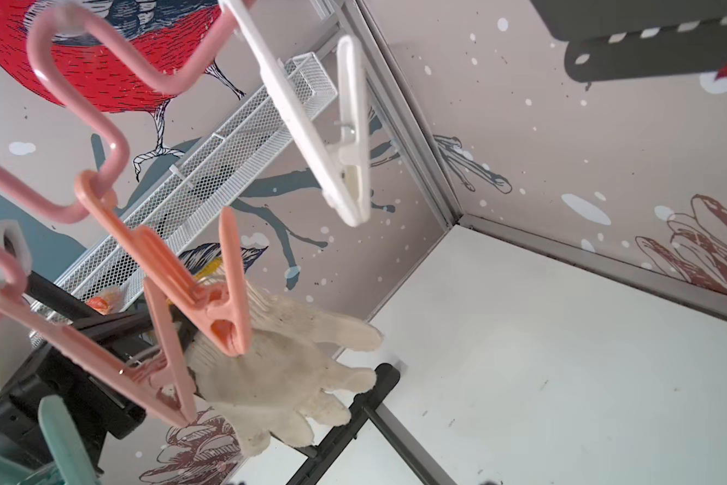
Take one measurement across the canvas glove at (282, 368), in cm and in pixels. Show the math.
Real size ≈ 11.5 cm
Edges: (228, 422), (338, 314)
Apparent size = √((338 - 228)² + (422 - 314)²) = 154 px
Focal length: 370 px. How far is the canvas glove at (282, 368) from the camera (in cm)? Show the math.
Distance = focal length · real size / apparent size = 370 · 11.5 / 154 = 27.6 cm
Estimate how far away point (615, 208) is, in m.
0.44
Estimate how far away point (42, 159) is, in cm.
43.8
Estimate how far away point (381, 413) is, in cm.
52.8
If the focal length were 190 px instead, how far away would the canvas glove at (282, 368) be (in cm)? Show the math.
Distance = focal length · real size / apparent size = 190 · 11.5 / 154 = 14.2 cm
